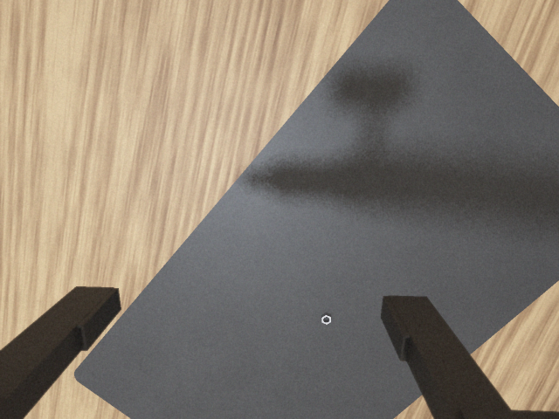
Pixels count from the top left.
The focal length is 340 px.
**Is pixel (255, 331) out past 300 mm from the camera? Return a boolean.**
true

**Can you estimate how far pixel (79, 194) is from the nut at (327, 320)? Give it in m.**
I get 0.284 m.

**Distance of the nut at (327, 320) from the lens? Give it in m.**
Close to 0.360 m.

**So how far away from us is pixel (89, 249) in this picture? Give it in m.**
Maybe 0.353 m.

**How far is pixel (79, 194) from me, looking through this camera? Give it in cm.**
34.0 cm or so.

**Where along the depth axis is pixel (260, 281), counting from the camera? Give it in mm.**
Roughly 355 mm from the viewpoint.

